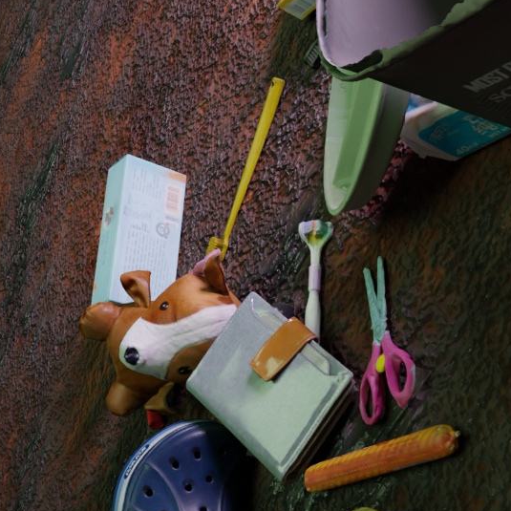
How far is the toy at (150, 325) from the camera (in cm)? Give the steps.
Edges: (82, 334), (227, 285)
Real size: about 14.2 cm
Size in pixels = sqrt((227 - 82)^2 + (334 - 285)^2) = 153 px
Focal length: about 880 px
Depth = focal length * real size / size in pixels = 880 * 14.2 / 153 = 81.7 cm
